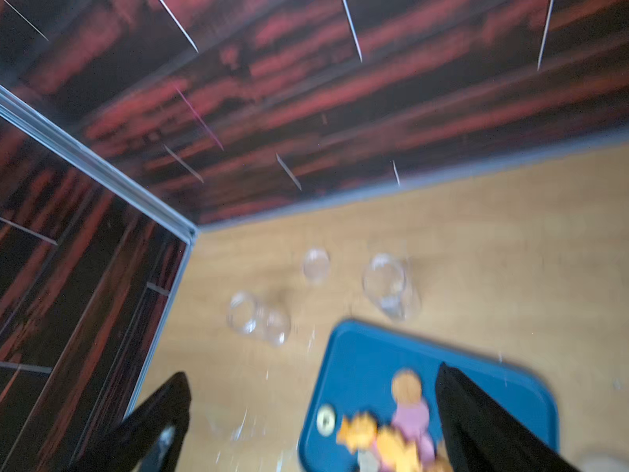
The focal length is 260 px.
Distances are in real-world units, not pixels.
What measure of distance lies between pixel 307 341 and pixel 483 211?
388mm

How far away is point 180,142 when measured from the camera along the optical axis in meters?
0.565

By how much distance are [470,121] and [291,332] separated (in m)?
0.482

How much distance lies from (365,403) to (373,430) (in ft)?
0.121

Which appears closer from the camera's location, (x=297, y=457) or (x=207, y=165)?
(x=297, y=457)

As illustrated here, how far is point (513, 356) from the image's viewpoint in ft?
1.182

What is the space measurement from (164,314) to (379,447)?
66.5 cm

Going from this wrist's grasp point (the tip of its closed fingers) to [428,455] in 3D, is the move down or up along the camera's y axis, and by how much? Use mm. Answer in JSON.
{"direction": "down", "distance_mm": 216}

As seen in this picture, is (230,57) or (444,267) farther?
(444,267)

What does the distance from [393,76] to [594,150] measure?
35.6 cm

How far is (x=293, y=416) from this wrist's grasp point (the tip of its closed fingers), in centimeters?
42.9

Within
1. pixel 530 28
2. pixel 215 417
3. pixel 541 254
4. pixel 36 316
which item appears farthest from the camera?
pixel 36 316

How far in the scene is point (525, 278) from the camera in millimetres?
398

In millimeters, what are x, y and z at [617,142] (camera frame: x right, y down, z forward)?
(490, -142, 433)

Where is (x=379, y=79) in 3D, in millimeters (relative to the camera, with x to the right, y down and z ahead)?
(101, -228, 412)

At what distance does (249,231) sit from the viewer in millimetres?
735

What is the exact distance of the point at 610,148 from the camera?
0.432 metres

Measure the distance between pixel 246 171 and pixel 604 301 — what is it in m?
0.638

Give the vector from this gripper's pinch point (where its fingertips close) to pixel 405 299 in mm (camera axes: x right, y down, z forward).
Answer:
(131, 35, 287)

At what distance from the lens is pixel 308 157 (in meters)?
0.558

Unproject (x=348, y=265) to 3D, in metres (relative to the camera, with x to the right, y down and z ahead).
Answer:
(0.070, 0.055, 0.544)

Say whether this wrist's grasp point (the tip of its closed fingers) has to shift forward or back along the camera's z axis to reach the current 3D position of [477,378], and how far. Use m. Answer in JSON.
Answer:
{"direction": "forward", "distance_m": 0.270}

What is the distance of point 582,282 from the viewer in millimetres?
366

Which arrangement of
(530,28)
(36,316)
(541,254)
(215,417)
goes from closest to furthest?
(530,28)
(541,254)
(215,417)
(36,316)

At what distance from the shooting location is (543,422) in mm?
318

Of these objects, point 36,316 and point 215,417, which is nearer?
point 215,417

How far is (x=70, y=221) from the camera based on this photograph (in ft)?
2.041
